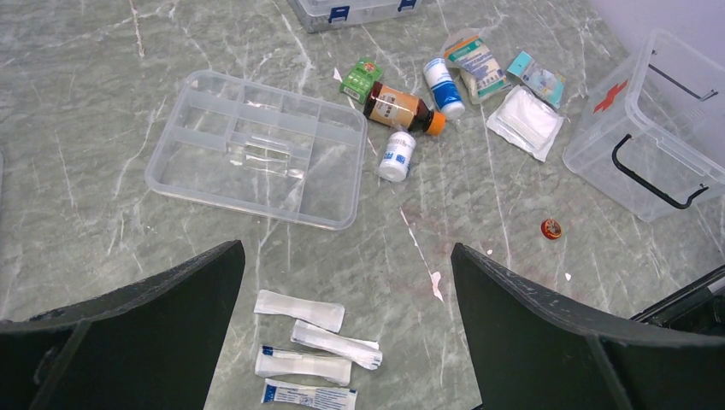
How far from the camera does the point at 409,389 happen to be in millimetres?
346

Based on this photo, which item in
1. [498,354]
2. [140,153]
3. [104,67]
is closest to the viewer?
[498,354]

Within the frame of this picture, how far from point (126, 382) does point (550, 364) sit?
0.087 m

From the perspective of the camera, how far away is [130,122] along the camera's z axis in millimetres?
388

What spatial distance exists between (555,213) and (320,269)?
0.322 metres

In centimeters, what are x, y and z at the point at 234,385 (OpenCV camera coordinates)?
(-10.8, 15.2, 31.2)

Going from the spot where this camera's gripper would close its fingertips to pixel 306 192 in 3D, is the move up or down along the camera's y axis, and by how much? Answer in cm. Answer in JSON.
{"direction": "up", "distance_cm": 3.4}

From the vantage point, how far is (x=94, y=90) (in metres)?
0.392

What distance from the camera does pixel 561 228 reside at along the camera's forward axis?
47.4 cm

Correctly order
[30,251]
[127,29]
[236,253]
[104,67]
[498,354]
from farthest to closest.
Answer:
[127,29]
[104,67]
[30,251]
[236,253]
[498,354]

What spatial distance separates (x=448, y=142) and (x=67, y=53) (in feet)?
1.494

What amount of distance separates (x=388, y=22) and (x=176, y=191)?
40.0 centimetres

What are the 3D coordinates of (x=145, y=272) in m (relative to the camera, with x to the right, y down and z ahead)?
(-0.195, 0.059, 0.331)

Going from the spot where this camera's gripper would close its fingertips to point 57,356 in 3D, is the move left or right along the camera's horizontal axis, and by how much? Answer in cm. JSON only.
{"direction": "left", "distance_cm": 4.3}

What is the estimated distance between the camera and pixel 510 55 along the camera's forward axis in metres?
0.605

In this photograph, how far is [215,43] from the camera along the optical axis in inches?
18.12

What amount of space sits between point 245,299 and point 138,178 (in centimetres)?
16.4

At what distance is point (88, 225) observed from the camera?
33.5 centimetres

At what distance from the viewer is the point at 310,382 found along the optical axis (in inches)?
12.88

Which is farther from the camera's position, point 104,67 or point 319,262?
point 104,67

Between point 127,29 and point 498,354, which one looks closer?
point 498,354

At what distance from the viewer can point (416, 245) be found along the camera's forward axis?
412 millimetres

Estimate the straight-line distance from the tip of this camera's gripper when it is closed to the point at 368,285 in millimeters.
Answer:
238

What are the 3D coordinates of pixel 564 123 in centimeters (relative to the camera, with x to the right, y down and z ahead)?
(31.4, -13.0, 56.6)

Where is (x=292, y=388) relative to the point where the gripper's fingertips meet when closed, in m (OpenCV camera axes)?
(-0.054, 0.140, 0.170)

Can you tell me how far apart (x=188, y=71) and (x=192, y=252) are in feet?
0.738

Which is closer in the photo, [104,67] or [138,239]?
[138,239]
